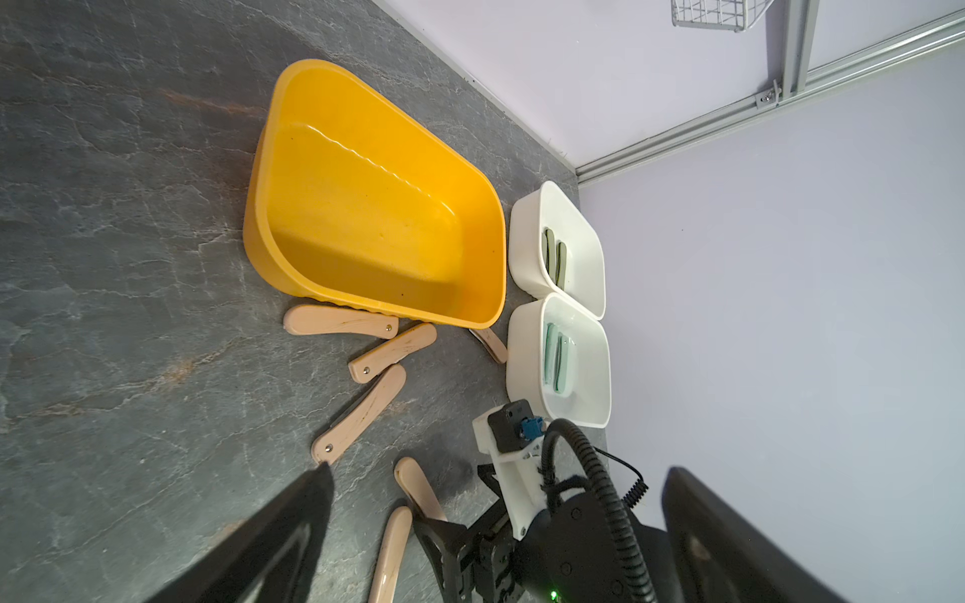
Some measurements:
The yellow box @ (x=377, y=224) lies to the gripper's left.
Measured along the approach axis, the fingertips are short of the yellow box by 265mm.
